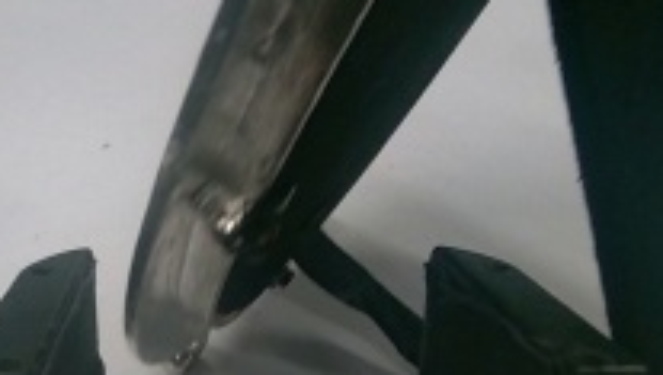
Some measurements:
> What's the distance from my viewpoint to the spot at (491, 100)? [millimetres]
253
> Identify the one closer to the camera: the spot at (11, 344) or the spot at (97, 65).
spot at (11, 344)
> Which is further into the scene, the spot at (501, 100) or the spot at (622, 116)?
spot at (501, 100)
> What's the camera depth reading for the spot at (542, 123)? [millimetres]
244
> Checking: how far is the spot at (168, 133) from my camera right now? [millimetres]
234
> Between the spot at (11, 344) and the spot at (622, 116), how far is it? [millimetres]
90
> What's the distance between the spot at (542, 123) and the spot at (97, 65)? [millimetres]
160
